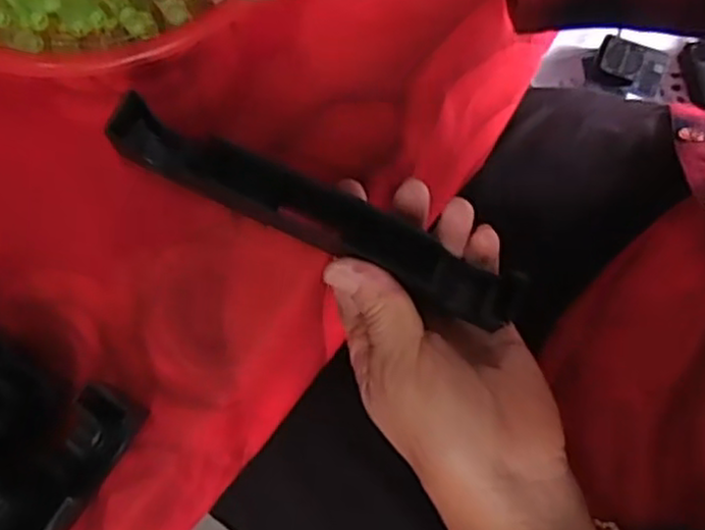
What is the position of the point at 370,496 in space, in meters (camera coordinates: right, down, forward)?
(0.009, 0.120, 0.385)

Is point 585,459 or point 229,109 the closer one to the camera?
point 585,459

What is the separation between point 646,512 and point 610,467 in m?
0.03

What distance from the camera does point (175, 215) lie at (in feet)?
1.21

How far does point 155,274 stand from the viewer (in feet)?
1.19

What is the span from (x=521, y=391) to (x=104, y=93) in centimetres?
25.6

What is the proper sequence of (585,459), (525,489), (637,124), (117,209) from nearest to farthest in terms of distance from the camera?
(525,489) → (585,459) → (117,209) → (637,124)

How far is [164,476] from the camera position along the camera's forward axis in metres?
0.35

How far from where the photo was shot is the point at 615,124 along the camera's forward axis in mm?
436

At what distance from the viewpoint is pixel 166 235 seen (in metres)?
0.37

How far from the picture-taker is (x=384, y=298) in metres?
0.32

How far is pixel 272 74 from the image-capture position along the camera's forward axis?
392 mm

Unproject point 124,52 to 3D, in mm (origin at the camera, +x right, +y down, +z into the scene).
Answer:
(-113, -105, 368)

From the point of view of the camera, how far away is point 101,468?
0.33 metres

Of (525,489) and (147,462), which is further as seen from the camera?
(147,462)

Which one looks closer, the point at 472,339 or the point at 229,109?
the point at 472,339

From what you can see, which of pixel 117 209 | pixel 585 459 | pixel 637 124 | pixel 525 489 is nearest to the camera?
pixel 525 489

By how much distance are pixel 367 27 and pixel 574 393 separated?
21.5 cm

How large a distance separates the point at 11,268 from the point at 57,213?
3.5 cm

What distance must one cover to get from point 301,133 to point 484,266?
4.63 inches

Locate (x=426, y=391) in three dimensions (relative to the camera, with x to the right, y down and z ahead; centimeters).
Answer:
(3.0, 5.1, 30.1)

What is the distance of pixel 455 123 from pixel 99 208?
0.622 ft

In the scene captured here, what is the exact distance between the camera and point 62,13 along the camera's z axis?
14.64 inches
